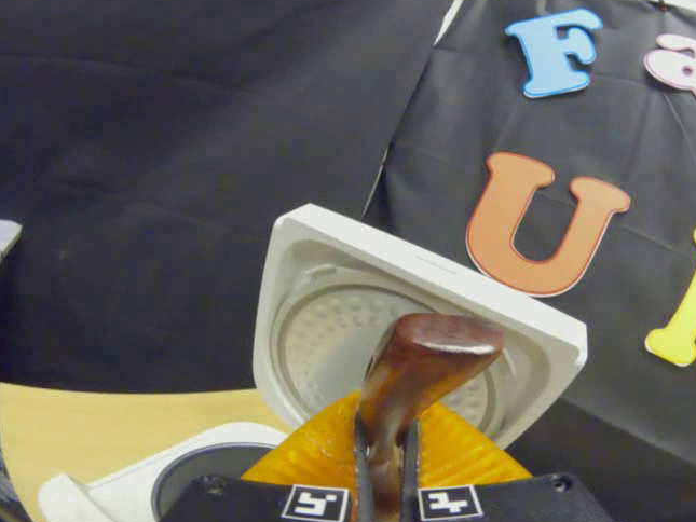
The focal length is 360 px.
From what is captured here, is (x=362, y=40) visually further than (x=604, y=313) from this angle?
Yes

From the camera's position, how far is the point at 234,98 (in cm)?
75.1

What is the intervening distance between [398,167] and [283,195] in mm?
291

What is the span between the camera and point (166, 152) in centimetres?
73.3

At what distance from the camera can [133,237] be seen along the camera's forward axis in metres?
0.761

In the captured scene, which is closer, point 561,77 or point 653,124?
point 653,124

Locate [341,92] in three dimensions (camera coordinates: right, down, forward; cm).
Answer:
(-2.5, -47.7, 77.2)

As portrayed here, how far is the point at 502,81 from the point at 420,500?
876mm

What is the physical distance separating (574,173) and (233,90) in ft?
2.684

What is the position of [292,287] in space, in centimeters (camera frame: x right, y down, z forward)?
(-3.4, 1.9, 21.2)

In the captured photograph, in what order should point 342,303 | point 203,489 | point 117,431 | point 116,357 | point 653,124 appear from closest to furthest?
point 203,489
point 342,303
point 117,431
point 653,124
point 116,357

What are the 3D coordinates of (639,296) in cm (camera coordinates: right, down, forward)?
(52.0, 7.4, 45.7)

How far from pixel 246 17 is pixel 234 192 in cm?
54.0

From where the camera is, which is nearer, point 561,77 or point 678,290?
point 678,290

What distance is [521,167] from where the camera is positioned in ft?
2.047

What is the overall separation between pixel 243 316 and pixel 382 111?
0.698 meters

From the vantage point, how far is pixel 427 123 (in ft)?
2.397

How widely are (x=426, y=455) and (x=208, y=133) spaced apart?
2.871 ft

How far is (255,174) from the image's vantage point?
816 mm

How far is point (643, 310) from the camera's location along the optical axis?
446 mm

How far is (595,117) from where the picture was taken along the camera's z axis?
53.8 cm

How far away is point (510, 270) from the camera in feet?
2.041

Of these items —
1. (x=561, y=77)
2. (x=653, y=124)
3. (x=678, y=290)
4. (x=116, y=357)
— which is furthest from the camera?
(x=116, y=357)
